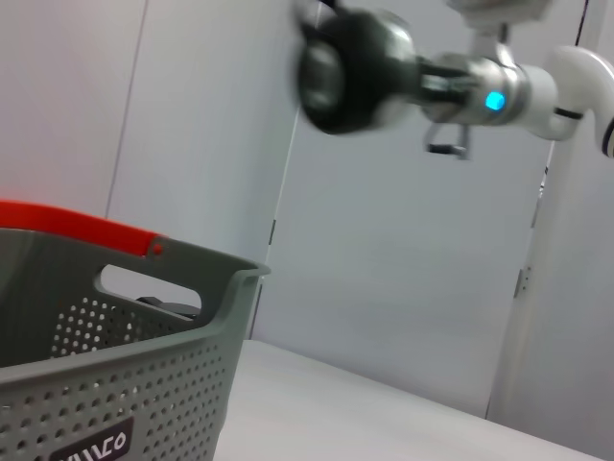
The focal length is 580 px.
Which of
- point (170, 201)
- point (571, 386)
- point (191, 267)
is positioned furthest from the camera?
point (571, 386)

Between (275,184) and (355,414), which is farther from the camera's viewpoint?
(275,184)

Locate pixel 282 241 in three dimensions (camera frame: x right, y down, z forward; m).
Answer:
(-0.031, 0.012, 0.981)

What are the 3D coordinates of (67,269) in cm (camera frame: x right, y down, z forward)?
(-21.1, 3.2, 53.3)

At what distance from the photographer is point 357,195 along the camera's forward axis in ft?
3.09

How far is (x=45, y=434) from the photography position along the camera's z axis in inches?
10.53

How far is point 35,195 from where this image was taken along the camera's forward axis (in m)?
0.54

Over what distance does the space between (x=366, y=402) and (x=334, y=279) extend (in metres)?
0.22

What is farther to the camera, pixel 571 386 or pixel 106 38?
pixel 571 386

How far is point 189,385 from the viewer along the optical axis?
0.37 meters

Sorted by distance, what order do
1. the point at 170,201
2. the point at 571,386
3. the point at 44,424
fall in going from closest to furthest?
the point at 44,424 < the point at 170,201 < the point at 571,386

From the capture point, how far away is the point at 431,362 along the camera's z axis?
0.90 metres

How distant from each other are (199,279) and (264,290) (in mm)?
506

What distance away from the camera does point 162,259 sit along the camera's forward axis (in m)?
0.51

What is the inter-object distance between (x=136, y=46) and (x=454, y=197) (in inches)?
20.17

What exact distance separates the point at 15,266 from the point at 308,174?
53.6 cm

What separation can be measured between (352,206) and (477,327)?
0.27 m

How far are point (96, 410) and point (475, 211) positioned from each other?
0.71m

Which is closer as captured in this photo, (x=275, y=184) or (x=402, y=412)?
(x=402, y=412)

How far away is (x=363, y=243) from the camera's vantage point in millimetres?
938

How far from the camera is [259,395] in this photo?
0.73m

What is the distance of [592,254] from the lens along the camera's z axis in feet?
2.79

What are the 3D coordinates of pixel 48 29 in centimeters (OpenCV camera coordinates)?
(-22.0, -17.9, 51.4)
